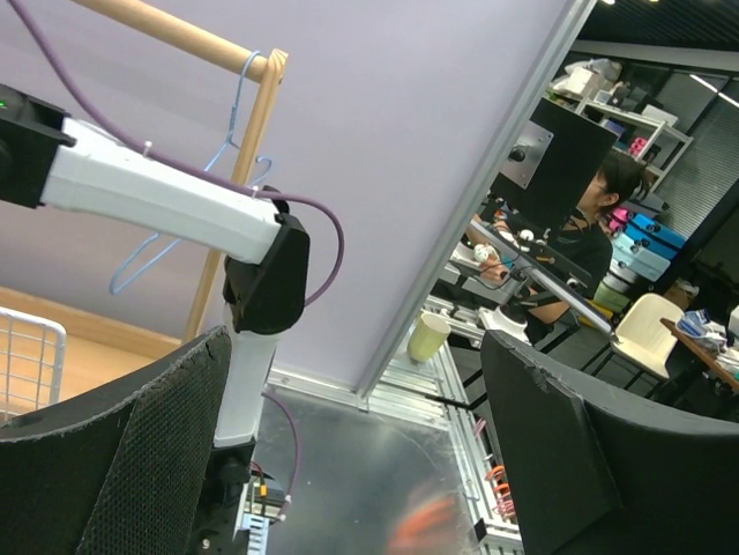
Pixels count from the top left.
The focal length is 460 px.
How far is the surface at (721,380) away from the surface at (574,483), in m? 3.904
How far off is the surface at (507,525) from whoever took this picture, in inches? 32.0
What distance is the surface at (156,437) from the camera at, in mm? 93
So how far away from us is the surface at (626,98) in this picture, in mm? 5261
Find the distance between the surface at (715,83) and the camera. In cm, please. 435.1
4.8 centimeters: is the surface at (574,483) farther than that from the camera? yes
